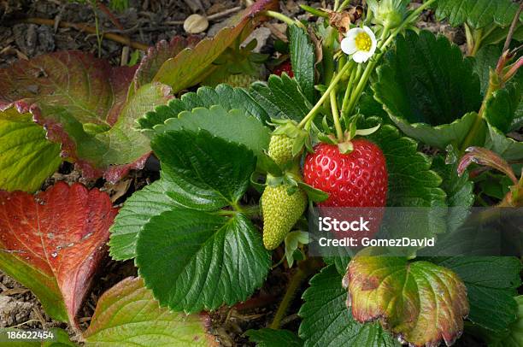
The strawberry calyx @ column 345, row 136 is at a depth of 42.7 cm.
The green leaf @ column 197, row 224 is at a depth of 43.9 cm.
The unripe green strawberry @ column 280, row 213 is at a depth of 42.3 cm.
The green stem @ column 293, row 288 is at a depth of 49.8 cm.
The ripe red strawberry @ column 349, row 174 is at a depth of 42.2 cm.
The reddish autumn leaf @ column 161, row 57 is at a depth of 53.2 cm.
